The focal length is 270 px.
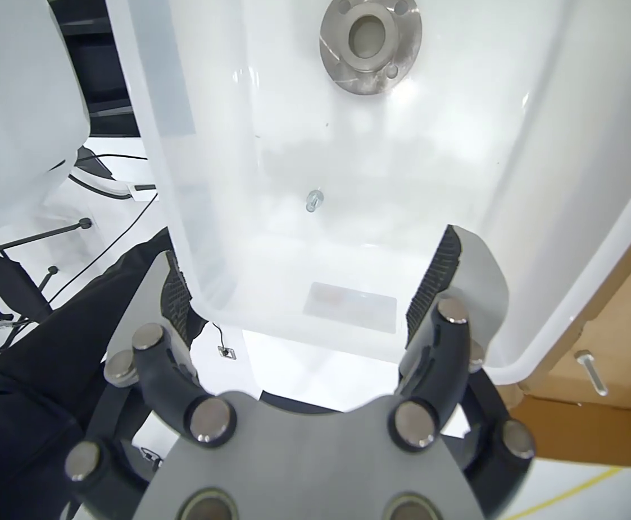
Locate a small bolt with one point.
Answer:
(314, 198)

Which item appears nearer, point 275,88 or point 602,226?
point 602,226

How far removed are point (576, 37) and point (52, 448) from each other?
34.57 inches

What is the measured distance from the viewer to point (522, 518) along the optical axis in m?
2.609

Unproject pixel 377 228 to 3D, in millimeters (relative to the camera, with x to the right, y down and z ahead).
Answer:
(49, -25, 221)

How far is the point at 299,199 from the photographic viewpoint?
0.723 ft

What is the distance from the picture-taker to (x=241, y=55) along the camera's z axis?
16.5 centimetres

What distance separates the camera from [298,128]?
7.29 inches

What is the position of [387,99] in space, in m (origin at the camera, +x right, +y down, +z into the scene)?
(0.045, -0.101, 0.162)

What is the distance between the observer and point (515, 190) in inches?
6.97

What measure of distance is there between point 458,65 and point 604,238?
0.118 meters

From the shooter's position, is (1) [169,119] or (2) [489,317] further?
(1) [169,119]

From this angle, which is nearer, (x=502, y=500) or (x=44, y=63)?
(x=502, y=500)

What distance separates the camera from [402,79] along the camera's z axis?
153 mm

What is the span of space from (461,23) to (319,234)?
0.170 metres

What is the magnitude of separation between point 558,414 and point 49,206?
192.1 centimetres

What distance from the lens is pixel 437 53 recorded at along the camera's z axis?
0.141m

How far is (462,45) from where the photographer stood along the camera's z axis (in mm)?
136
